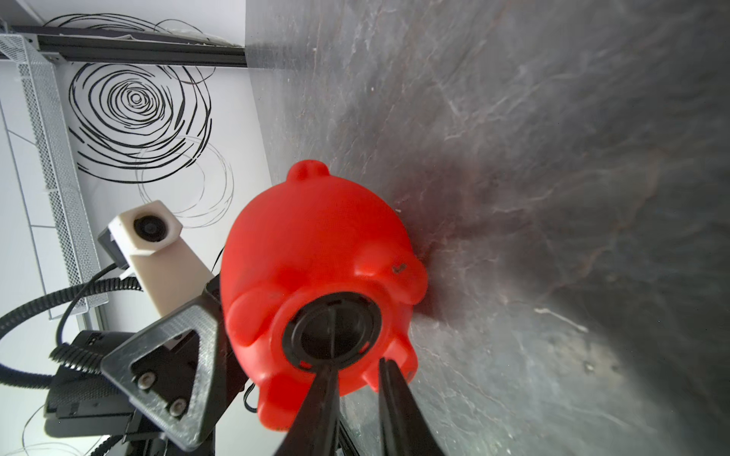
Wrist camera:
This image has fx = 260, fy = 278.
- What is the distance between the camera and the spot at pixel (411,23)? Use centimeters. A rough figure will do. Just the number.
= 12
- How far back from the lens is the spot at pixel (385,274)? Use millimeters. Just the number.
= 97
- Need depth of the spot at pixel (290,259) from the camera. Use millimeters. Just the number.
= 95
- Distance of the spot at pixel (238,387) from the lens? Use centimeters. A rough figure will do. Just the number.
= 16
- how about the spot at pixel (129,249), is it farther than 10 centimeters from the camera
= yes
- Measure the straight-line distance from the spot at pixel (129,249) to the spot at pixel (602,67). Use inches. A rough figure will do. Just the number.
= 10
